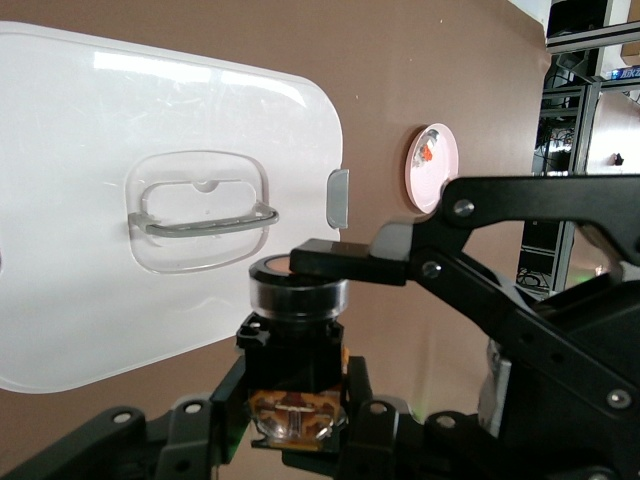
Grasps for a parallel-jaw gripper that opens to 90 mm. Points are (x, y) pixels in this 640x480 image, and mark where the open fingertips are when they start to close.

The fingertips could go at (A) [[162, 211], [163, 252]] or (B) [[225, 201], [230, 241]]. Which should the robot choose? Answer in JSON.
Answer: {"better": "B", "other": "off_balance"}

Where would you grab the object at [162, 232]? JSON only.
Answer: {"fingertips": [[213, 206], [216, 243]]}

